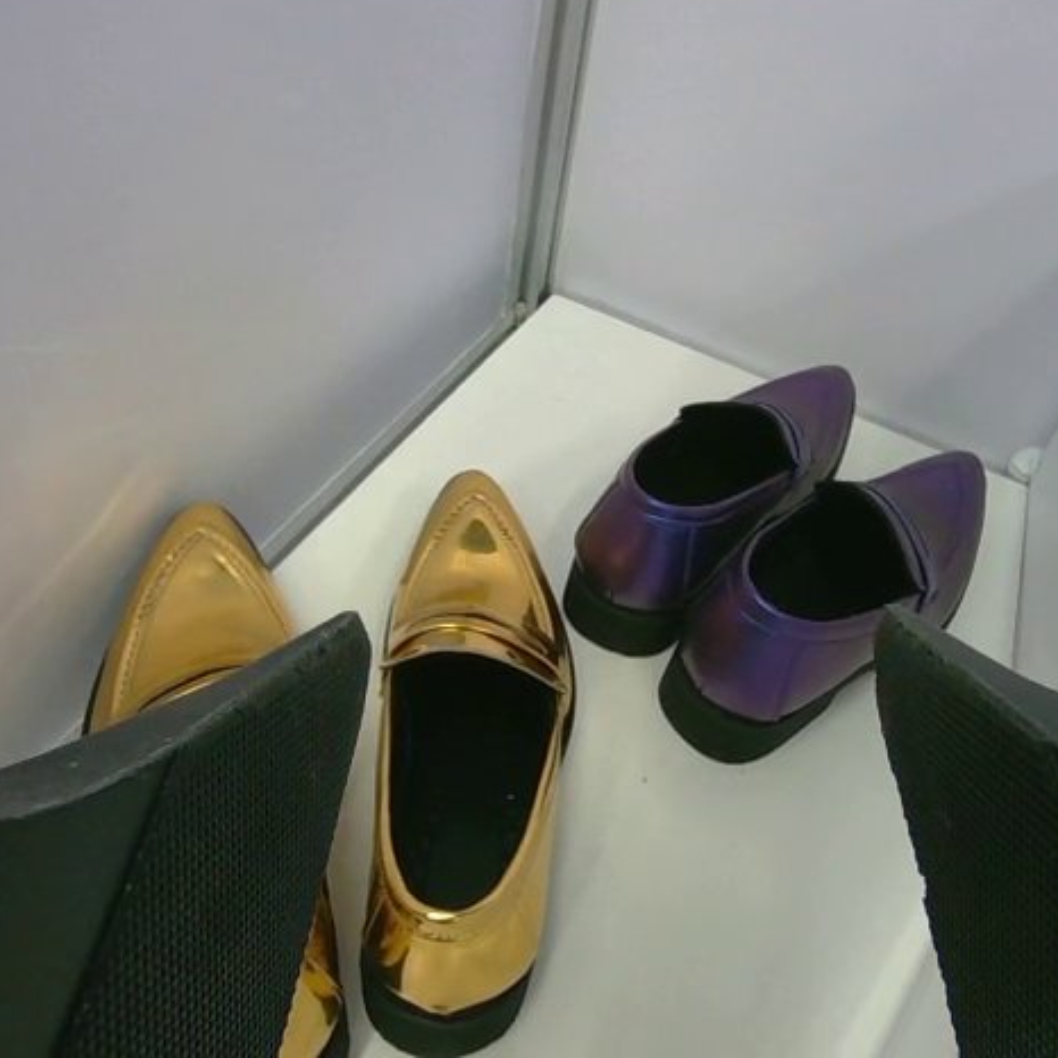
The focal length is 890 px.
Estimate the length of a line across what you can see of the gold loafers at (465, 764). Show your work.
Actual span ≈ 7.0 cm
Opposite edges: (378, 758), (559, 771)
Apparent span = √((559 − 378)² + (771 − 758)²) = 181 px
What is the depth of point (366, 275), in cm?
54.3
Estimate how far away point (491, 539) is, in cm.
47.9
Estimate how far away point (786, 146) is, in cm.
63.2
